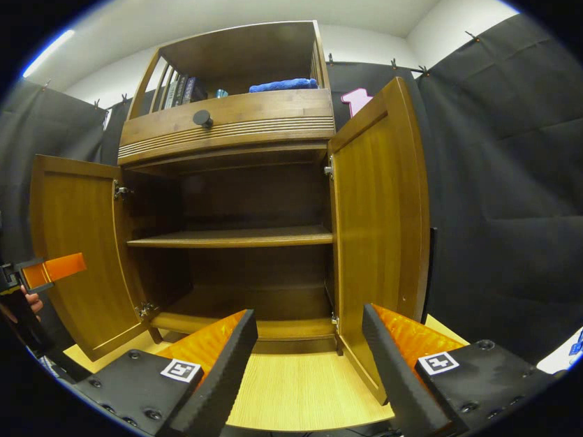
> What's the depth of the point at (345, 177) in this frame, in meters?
0.378
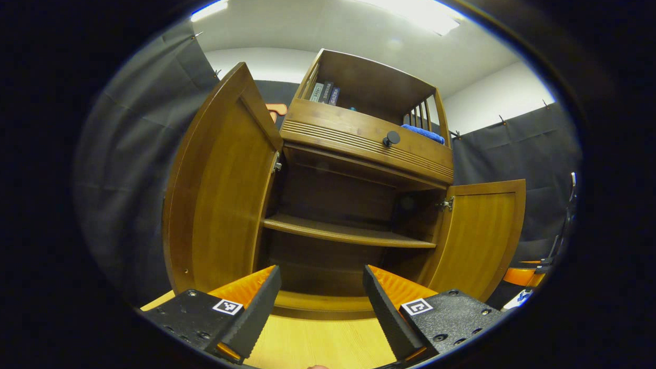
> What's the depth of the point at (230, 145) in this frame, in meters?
0.168
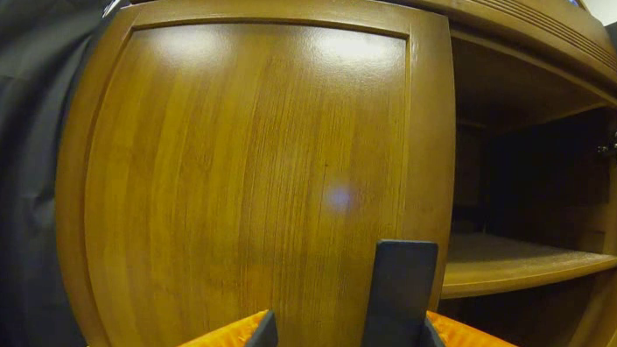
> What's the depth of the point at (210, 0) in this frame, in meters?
0.158
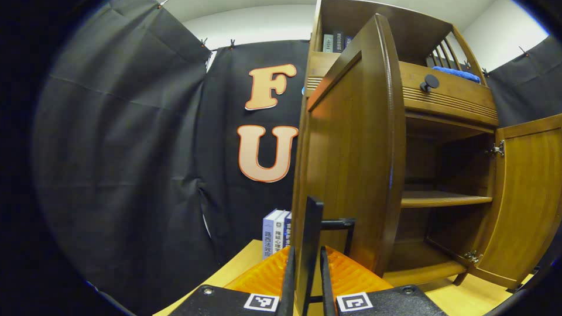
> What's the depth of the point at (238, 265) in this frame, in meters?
0.551
